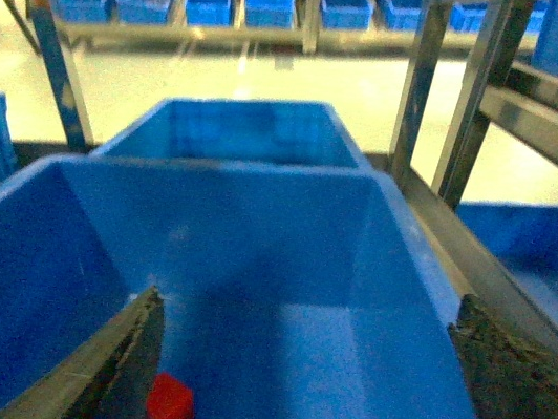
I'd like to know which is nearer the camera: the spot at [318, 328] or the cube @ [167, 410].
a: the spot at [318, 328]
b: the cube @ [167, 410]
b: the cube @ [167, 410]
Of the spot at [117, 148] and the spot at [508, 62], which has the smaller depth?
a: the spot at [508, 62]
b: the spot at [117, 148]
b: the spot at [117, 148]
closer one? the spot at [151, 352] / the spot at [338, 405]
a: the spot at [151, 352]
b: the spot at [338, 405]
a: the spot at [151, 352]
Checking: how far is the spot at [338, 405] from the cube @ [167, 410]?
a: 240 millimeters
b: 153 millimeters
b: 153 millimeters
